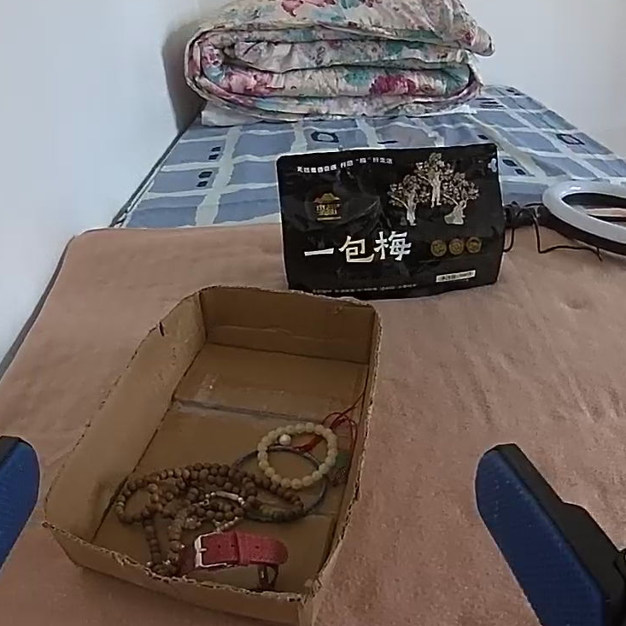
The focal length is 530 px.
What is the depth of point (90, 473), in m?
0.327
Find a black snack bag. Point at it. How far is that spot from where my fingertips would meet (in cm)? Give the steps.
Where the fingertips would meet: pixel (252, 431), depth: about 13.1 cm
Black snack bag: pixel (392, 222), depth: about 52.1 cm
Forward = object depth - fingertip depth = 52.1 - 13.1 = 39.0 cm
Right of the fingertips: about 14.2 cm
Down from the fingertips: about -10.8 cm
Distance = sqrt(forward^2 + right^2 + down^2) = sqrt(39.0^2 + 14.2^2 + (-10.8)^2) = 42.9 cm
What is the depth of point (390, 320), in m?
0.507
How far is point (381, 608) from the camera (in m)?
0.267
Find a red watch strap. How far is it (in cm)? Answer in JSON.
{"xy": [242, 551], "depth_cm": 25.2}
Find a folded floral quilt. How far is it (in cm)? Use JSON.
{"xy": [332, 51], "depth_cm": 113.6}
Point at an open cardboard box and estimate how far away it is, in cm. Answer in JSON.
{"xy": [341, 346], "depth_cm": 44.9}
